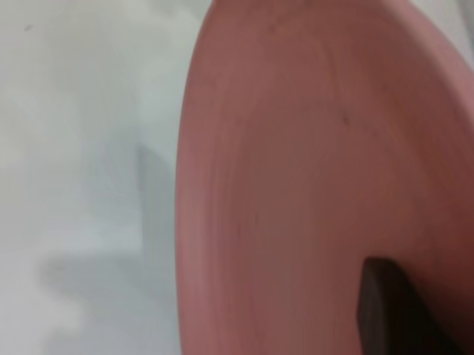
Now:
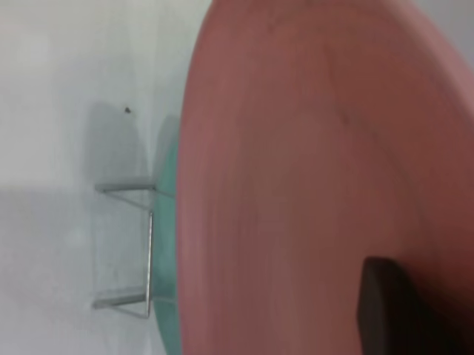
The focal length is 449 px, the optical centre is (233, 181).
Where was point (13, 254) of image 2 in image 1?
[151, 268]
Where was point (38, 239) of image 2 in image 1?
[168, 253]
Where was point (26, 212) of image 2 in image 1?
[155, 232]
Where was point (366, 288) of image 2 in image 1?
on the gripper
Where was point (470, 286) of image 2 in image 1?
on the gripper
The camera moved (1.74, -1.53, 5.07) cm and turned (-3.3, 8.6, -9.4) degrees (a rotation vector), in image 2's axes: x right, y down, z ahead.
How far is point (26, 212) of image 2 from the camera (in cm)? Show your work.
Same point in image 1: (155, 232)
Lens distortion: small
Corrected for the turn = (155, 232) rotated by (3.3, -8.6, 9.4) degrees = (78, 188)
Disparity in x = 78 − 26 = 52 px
Pixels from centre = 78 − 233 = -155 px
Depth = (focal length × move right − pixels from centre × move ahead) ÷ disparity = (449 × 1.74 − (-155) × 5.07) ÷ 52 = (781.26 − (-785.85)) ÷ 52 = 1567.11 ÷ 52 = 30.1 cm
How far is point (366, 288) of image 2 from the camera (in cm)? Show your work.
Same point in image 1: it moves with the camera, so can't triangulate
Depth by eye ≈ 12.2 cm
